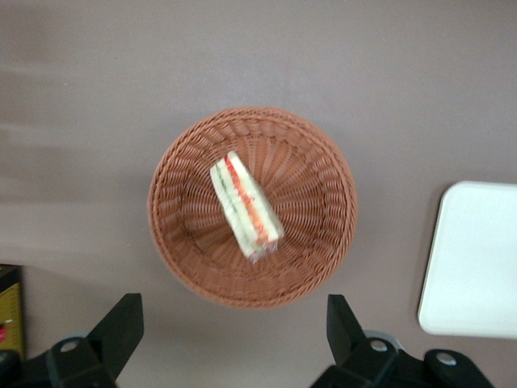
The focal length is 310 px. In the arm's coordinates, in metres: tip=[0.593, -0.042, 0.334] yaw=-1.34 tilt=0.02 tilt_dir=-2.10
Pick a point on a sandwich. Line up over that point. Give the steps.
Sandwich: pixel (244, 207)
Going straight down, the gripper lands at: (246, 206)
Error right in the image ~ -0.002 m
Error up in the image ~ -0.001 m
Image right, in the arm's axes = (cos(yaw), sin(yaw)) = (cos(-1.34), sin(-1.34)) = (0.229, -0.973)
Image up, in the arm's axes = (-sin(yaw), cos(yaw)) = (0.973, 0.229)
Move = error right * image right + error up * image up = -0.002 * (0.229, -0.973) + (-0.001) * (0.973, 0.229) = (-0.001, 0.002) m
Goal = tip + move = (0.593, -0.042) + (-0.001, 0.002) = (0.592, -0.040) m
Distance to move = sqrt((-0.001)**2 + 0.002**2) = 0.002 m
Lined up before the move (within 0.02 m)? 0.002 < 0.02, so yes
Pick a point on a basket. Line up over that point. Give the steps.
Basket: pixel (323, 243)
Going straight down, the gripper lands at: (246, 206)
Error right in the image ~ 0.114 m
Error up in the image ~ -0.075 m
Image right, in the arm's axes = (cos(yaw), sin(yaw)) = (cos(-1.34), sin(-1.34)) = (0.229, -0.973)
Image up, in the arm's axes = (-sin(yaw), cos(yaw)) = (0.973, 0.229)
Move = error right * image right + error up * image up = 0.114 * (0.229, -0.973) + (-0.075) * (0.973, 0.229) = (-0.047, -0.128) m
Goal = tip + move = (0.593, -0.042) + (-0.047, -0.128) = (0.546, -0.170) m
Distance to move = sqrt((-0.047)**2 + (-0.128)**2) = 0.136 m
Lined up before the move (within 0.02 m)? 0.136 >= 0.02, so no
